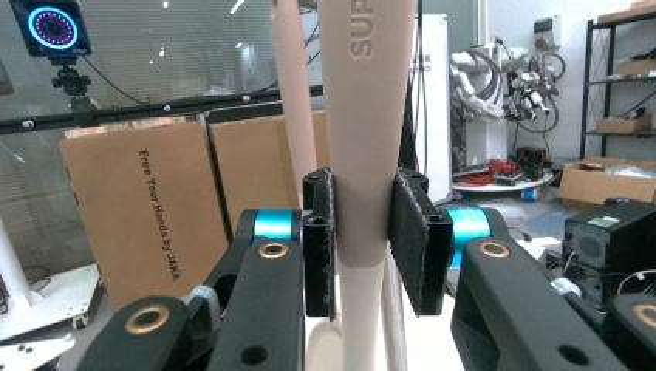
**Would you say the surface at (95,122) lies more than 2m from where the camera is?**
no

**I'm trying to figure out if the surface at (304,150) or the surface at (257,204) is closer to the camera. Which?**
surface at (304,150)

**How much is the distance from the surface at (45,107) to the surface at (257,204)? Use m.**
1.58

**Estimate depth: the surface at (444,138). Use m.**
2.47

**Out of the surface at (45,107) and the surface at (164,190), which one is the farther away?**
surface at (45,107)

